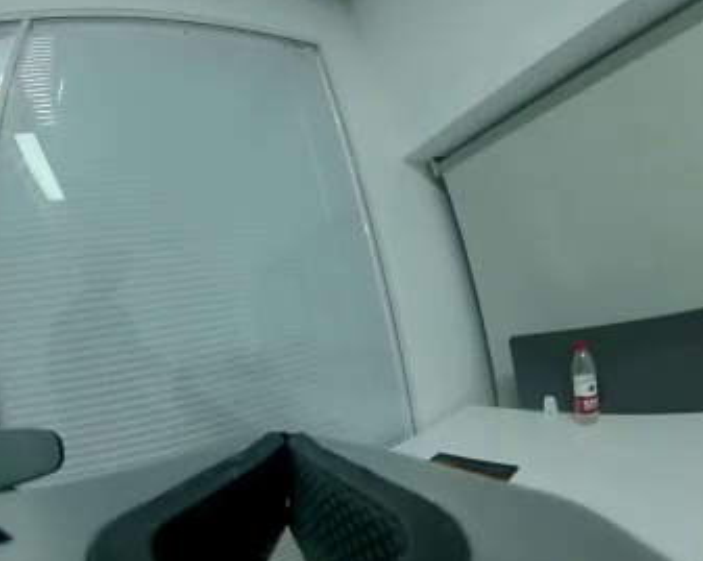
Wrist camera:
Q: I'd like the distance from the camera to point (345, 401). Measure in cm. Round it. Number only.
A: 93
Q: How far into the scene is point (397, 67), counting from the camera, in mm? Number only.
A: 1225
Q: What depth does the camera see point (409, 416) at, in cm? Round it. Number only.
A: 104
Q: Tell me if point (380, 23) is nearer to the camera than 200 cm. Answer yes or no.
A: Yes
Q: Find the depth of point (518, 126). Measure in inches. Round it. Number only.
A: 40
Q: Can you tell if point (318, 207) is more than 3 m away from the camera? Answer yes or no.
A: No
